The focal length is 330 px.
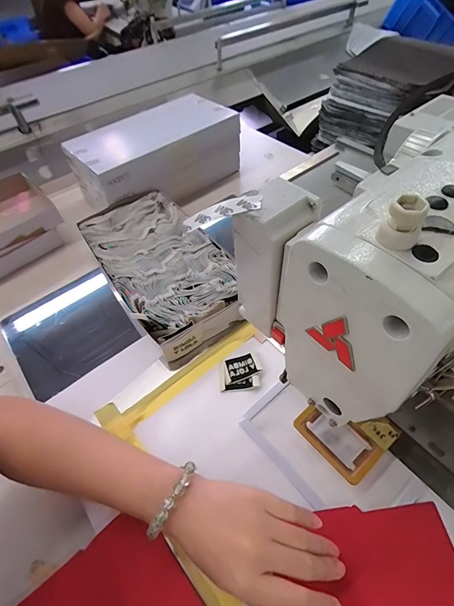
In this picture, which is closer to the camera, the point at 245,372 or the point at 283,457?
the point at 283,457

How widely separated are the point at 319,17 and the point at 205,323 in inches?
65.13

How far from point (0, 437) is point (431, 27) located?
2097 mm

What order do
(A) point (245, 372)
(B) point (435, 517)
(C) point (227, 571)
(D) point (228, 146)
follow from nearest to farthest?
(C) point (227, 571)
(B) point (435, 517)
(A) point (245, 372)
(D) point (228, 146)

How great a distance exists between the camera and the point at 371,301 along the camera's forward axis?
170mm

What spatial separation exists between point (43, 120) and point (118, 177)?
64.2 centimetres

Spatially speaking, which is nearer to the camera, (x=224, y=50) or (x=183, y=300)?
(x=183, y=300)

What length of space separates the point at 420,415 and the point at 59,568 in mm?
385

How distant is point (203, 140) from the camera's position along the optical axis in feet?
2.072

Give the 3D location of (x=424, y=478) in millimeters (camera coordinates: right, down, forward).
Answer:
(198, 176, 332)

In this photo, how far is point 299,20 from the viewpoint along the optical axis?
54.26 inches

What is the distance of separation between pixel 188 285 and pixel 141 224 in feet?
0.545

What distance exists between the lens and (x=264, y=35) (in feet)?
4.315

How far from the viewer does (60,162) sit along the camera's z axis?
969 millimetres

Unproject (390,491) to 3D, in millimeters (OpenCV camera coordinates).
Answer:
(160, 185, 325)

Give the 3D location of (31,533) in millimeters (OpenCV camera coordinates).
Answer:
(-202, 238, 343)

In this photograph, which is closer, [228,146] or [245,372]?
[245,372]

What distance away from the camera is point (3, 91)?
45.71 inches

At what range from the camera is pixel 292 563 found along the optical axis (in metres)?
0.243

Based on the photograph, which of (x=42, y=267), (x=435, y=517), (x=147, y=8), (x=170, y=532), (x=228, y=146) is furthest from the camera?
(x=147, y=8)

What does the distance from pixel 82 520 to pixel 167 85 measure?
131.7cm

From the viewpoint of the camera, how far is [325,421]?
14.66 inches

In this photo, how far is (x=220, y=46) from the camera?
48.96 inches
